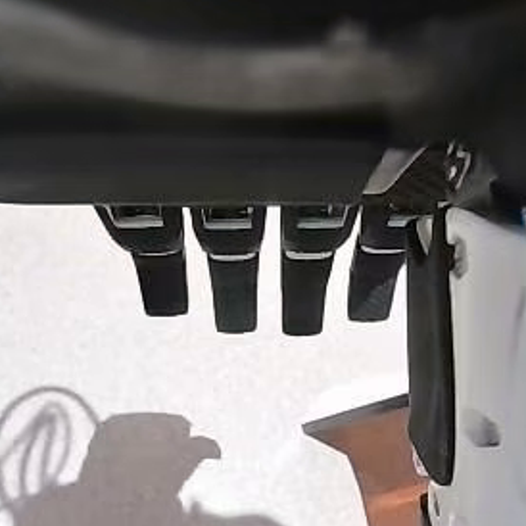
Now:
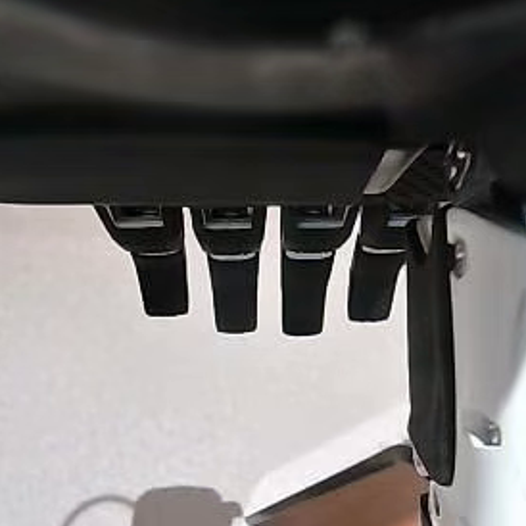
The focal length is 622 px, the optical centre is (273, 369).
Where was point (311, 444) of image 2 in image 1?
[382, 369]
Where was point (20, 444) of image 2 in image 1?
[91, 292]
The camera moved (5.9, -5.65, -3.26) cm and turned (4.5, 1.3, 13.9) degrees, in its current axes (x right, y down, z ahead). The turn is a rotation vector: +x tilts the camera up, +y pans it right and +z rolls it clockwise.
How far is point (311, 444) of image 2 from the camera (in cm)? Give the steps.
In image 1: (382, 369)
Lens distortion: small
Corrected for the turn = (382, 369) rotated by (-4.5, -1.3, -13.9) degrees = (370, 393)
Shift in x = 370 - 311 = 59 px
Pixels from centre = 370 - 273 = 97 px
Depth = (focal length * move right - pixels from centre * move ahead) / shift = (622 * 5.9 - 97 * (-3.26)) / 59 = (3669.8 - (-316.22)) / 59 = 3986.02 / 59 = 67.6 cm
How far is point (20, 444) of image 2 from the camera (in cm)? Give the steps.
In image 1: (91, 292)
Lens distortion: small
Corrected for the turn = (91, 292) rotated by (-4.5, -1.3, -13.9) degrees = (69, 388)
Shift in y = 388 - 444 = -56 px
Pixels from centre = 388 - 369 = 19 px
Depth = (focal length * move down - pixels from centre * move ahead) / shift = (622 * (-5.65) - 19 * (-3.26)) / (-56) = (-3514.3 - (-61.94)) / (-56) = -3452.36 / (-56) = 61.6 cm
